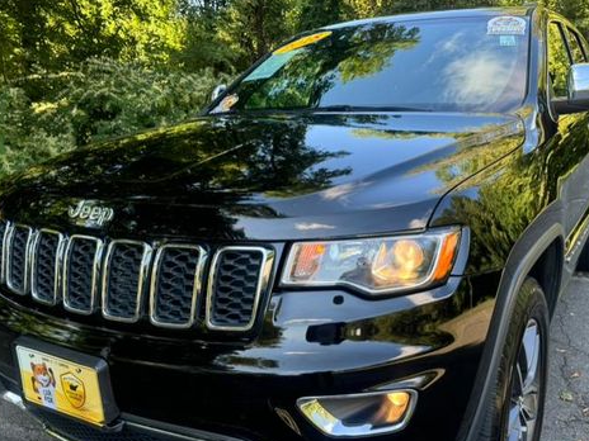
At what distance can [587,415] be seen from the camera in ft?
8.59

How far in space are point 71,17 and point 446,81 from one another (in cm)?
1042

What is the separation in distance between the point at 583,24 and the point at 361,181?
1993 centimetres

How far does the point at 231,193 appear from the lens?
1644mm

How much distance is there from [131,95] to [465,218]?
22.1ft

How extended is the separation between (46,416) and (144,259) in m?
0.70

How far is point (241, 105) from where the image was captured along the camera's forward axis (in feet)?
10.3

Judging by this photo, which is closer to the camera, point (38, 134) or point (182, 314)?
point (182, 314)

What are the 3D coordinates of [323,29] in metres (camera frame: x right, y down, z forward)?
(0.16, -1.09, 3.54)

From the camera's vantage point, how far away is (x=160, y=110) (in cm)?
795

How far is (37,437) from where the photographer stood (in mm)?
2640

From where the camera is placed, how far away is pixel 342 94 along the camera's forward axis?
282 cm

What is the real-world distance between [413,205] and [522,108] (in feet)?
3.77

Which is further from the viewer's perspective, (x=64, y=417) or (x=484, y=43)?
(x=484, y=43)

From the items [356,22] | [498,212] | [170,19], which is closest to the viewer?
[498,212]

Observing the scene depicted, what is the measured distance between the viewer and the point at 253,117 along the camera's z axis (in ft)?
8.88

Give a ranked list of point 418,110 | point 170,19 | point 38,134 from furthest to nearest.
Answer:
point 170,19
point 38,134
point 418,110

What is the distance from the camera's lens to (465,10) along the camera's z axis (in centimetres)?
317

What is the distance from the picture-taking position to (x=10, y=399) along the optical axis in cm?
205

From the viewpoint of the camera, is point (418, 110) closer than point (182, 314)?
No

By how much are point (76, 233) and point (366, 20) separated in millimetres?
2240

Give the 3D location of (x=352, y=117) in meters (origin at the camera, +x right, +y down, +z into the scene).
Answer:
(0.23, -0.41, 2.46)

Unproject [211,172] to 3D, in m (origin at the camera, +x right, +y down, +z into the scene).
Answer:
(-0.24, -0.14, 1.82)
